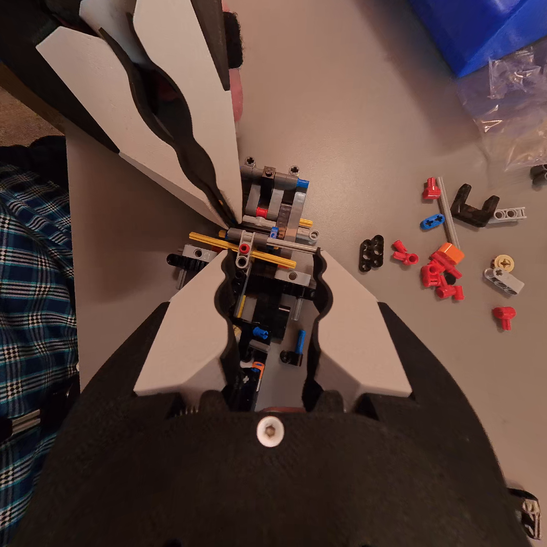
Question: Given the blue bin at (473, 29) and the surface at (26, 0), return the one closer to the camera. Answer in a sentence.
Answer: Of the blue bin at (473, 29) and the surface at (26, 0), the lower depth value goes to the surface at (26, 0).

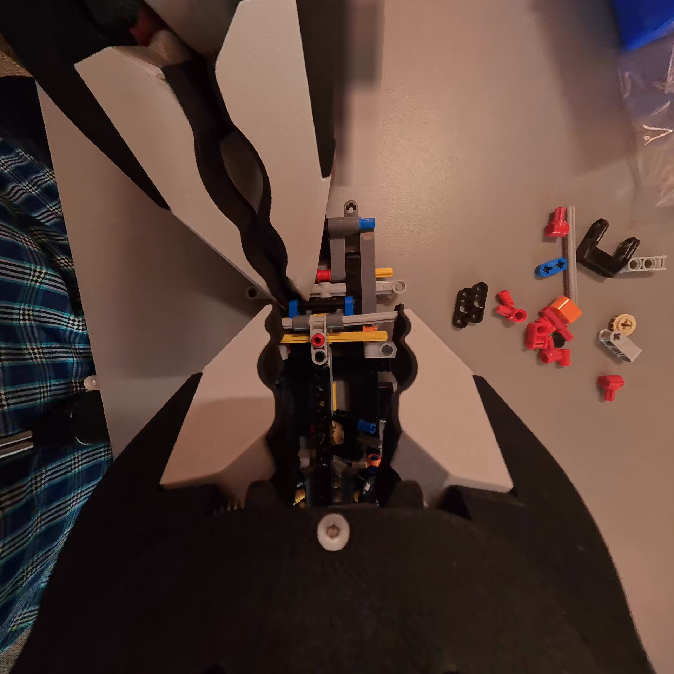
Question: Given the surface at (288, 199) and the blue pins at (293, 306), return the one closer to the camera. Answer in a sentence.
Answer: Of the surface at (288, 199) and the blue pins at (293, 306), the lower depth value goes to the surface at (288, 199).

